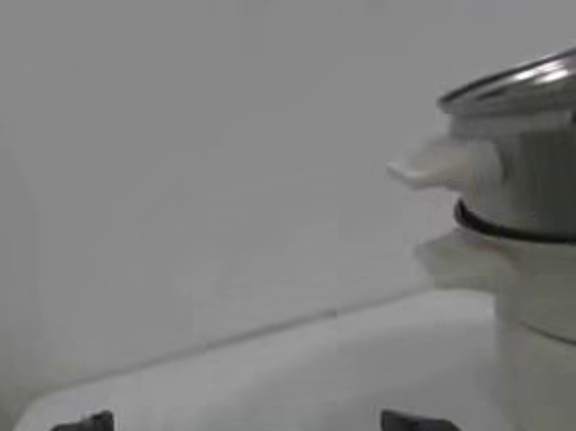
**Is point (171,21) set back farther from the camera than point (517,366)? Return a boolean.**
True

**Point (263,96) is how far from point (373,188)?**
152 millimeters

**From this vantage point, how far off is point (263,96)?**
714 millimeters

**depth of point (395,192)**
742 millimeters

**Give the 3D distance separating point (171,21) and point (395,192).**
295 millimeters

